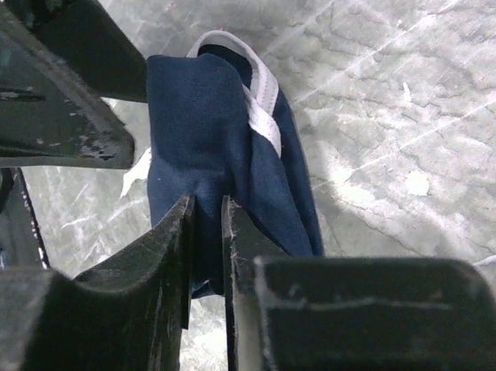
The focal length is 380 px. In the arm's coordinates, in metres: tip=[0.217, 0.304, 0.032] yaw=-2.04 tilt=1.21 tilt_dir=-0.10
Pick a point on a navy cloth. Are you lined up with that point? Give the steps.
Navy cloth: at (216, 161)
Where the gripper would land if lowered vertically: (212, 205)
Error right in the picture ≈ 0.005 m
Error up in the picture ≈ 0.017 m
Picture right, in the arm's axes = (cos(yaw), sin(yaw)) = (cos(-2.04), sin(-2.04)) = (-0.452, -0.892)
Picture up, in the arm's axes = (-sin(yaw), cos(yaw)) = (0.892, -0.452)
Move = error right × picture right + error up × picture up = 0.005 × (-0.452, -0.892) + 0.017 × (0.892, -0.452) = (0.013, -0.012) m
New position = tip + move = (0.217, 0.304) + (0.013, -0.012) = (0.230, 0.292) m
Length of the move = √(0.013² + (-0.012)²) = 0.018 m
Lined up (within 0.02 m)? 0.018 < 0.02, so yes
